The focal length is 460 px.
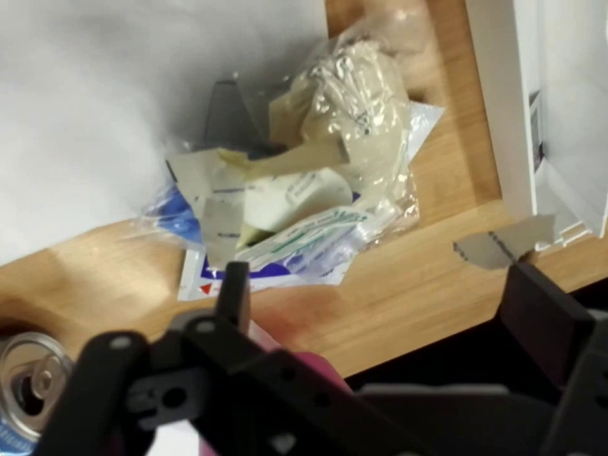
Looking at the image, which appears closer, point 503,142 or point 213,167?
point 213,167

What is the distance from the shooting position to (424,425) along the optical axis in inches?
3.30

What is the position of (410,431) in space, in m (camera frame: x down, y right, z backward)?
(0.035, 0.018, -0.080)

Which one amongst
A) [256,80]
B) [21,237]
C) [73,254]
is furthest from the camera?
[73,254]

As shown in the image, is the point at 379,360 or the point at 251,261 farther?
the point at 379,360

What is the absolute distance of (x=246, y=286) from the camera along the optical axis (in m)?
0.138

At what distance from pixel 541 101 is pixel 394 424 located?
0.217 m

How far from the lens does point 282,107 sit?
16.9cm

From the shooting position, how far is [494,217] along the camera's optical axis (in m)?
0.329

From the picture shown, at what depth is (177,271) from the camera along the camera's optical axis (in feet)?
0.826

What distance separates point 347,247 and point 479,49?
123mm

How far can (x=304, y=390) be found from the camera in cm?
8.5

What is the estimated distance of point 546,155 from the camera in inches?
10.74

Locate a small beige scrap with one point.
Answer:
[495, 246]

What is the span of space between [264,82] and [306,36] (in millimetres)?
22

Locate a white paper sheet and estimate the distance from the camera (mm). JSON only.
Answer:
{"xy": [45, 114], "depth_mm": 155}

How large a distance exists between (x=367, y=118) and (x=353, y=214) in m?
0.043

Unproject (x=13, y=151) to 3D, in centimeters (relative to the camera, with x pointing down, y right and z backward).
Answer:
(-2.7, -10.3, -16.2)

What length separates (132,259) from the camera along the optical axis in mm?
232
